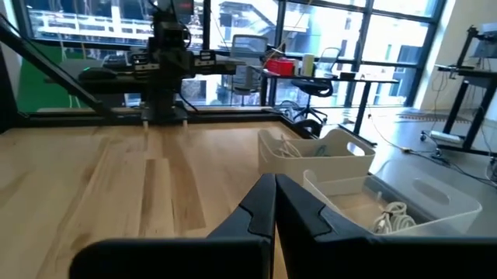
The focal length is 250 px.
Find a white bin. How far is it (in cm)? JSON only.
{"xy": [345, 163], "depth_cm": 42.8}
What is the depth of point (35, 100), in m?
2.387
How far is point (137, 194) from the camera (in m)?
0.405
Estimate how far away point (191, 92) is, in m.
3.325
